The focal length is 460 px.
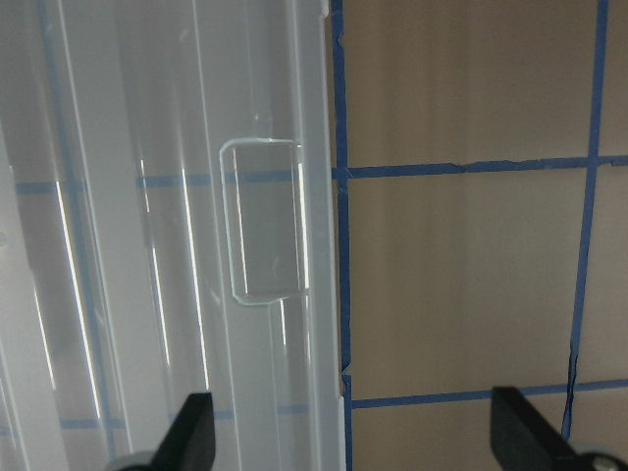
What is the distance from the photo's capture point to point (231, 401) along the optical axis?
468mm

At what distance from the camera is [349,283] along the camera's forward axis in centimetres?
44.6

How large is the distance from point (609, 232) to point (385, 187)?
0.231 m

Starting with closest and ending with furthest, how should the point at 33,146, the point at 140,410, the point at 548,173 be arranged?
the point at 33,146
the point at 548,173
the point at 140,410

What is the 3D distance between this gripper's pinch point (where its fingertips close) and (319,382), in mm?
323

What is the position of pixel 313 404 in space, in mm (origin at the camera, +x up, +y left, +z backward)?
(-176, 3, -474)

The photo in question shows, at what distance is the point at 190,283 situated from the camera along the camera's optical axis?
436 millimetres

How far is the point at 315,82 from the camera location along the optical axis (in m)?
0.402

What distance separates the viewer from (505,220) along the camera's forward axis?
1.446ft

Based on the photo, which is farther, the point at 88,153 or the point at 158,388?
the point at 158,388

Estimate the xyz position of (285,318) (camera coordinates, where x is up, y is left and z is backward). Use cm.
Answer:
(-8.2, 3.1, -45.1)

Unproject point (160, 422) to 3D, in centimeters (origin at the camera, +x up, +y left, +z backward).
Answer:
(-19.2, 16.0, -46.8)

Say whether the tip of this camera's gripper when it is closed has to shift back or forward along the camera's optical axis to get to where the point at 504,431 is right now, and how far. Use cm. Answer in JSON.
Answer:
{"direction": "back", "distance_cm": 2.6}

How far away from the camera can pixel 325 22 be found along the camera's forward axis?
39.1cm

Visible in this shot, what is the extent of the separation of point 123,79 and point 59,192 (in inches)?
4.59

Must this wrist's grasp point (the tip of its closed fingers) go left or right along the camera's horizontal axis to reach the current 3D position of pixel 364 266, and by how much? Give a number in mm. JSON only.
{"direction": "right", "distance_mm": 35}

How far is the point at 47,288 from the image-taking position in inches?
16.87

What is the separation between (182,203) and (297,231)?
0.109 meters

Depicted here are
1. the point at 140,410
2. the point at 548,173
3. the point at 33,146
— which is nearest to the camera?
the point at 33,146

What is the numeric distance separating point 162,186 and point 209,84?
0.329ft

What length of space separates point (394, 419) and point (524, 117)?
329 millimetres

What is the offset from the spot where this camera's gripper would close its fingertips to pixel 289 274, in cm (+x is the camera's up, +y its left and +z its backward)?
(2.0, 3.7, -28.0)

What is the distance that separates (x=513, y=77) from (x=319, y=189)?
202 millimetres

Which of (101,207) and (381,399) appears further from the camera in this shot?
(381,399)

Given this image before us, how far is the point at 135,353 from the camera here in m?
0.449

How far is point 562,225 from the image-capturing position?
445 mm

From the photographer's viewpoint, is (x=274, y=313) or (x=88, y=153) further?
(x=274, y=313)
